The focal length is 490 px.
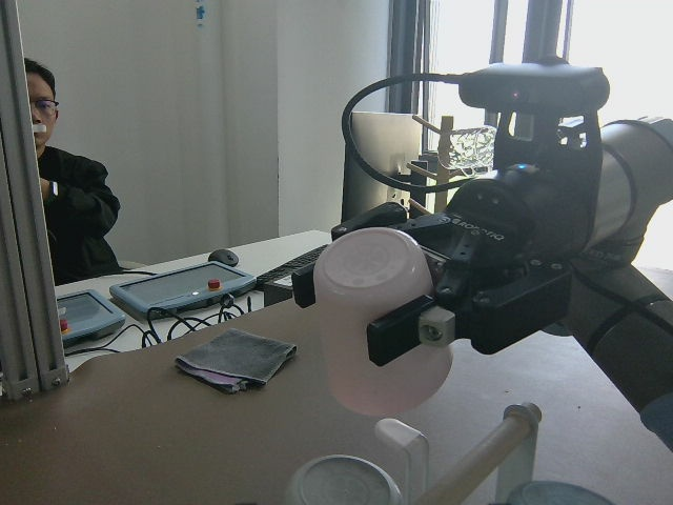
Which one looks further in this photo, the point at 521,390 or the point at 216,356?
the point at 216,356

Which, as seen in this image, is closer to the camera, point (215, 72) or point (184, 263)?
point (184, 263)

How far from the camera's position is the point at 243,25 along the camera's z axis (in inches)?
97.16

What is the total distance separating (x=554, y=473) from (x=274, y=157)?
2.233 metres

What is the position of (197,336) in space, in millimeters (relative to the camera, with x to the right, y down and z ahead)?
(-216, 125, 758)

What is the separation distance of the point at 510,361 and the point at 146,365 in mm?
507

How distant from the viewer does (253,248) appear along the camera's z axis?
1.661 metres

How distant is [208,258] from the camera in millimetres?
1501

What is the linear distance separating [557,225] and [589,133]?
0.176 feet

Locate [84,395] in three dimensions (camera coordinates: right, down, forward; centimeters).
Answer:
(-30.5, 16.9, 59.1)

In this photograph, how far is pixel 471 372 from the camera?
66.3 centimetres

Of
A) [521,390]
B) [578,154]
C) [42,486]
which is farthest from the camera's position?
[521,390]

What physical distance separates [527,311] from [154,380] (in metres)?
0.529

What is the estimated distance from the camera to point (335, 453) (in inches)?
19.57

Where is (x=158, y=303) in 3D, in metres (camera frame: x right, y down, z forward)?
(-0.398, 0.107, 1.091)

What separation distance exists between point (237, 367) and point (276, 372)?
0.169ft

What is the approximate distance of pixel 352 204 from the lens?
1061 millimetres

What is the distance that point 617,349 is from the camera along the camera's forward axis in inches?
12.55

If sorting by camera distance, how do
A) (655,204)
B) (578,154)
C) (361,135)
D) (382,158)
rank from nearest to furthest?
1. (578,154)
2. (655,204)
3. (361,135)
4. (382,158)

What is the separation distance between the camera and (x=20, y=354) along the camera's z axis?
22.35 inches

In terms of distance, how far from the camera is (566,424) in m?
0.552

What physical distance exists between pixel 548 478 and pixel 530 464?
228 millimetres

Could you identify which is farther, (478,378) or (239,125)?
(239,125)
